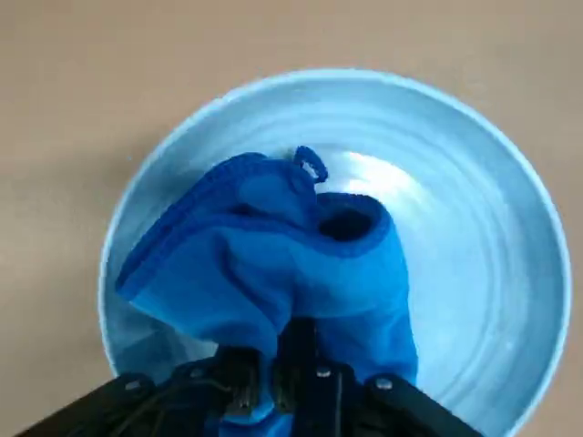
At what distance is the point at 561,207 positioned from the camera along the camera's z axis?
0.17 meters

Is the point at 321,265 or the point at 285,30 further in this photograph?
the point at 285,30

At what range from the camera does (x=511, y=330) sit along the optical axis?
0.16m

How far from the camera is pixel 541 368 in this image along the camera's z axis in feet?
0.50

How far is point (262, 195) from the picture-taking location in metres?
0.14

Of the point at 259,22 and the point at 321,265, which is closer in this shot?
the point at 321,265

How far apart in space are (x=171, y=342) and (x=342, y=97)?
5.36 inches

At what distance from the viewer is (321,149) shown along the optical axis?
0.15 metres

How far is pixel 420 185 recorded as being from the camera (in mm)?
157

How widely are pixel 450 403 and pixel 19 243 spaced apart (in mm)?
222

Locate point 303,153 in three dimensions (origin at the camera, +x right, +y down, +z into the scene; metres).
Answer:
(0.004, -0.030, 0.155)

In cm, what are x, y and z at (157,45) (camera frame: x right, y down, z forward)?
(-6.0, -7.8, 15.3)

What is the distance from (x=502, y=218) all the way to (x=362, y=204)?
65mm

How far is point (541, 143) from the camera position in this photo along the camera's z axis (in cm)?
16.0

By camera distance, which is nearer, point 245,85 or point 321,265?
point 321,265

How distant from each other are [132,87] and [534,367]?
217 millimetres

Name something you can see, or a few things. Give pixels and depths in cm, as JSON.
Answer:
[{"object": "plate", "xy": [474, 264], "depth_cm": 16.2}, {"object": "blue cloth", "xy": [273, 269], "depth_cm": 13.2}]

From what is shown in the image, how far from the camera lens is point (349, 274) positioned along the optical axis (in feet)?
0.43
